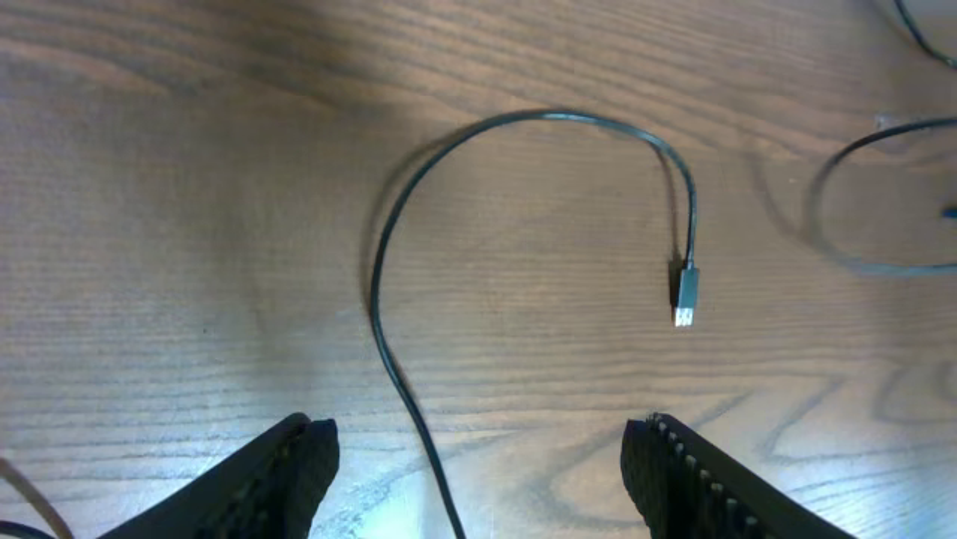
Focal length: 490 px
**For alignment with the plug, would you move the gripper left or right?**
Right

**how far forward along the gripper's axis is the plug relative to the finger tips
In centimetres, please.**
21.4cm

